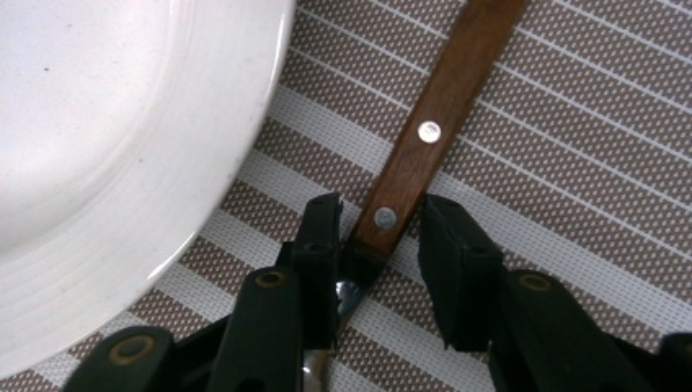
what depth is the wooden handle at (433, 105) at
Answer in centimetres.
Roughly 9.0 centimetres.
How far is the point at (554, 227) from where the picture was taken in centimetres?
Roughly 11.0 centimetres from the viewpoint.
Would the plate at (98, 123) be more than 6 centimetres from the camera in this shot? Write 1 for yes and 0 for no.
1
the point at (226, 22) further than 20 centimetres from cam
Write 1 for yes and 0 for no.
0
Depth estimate for the point at (395, 26), please. Answer in centimetres.
The point at (395, 26) sits about 11.6 centimetres away.
The point at (438, 129) — depth in centimetres?
Close to 9.0 centimetres.
Could you estimate how far the point at (159, 84) is from the camera in centimetres?
10.9 centimetres, roughly.
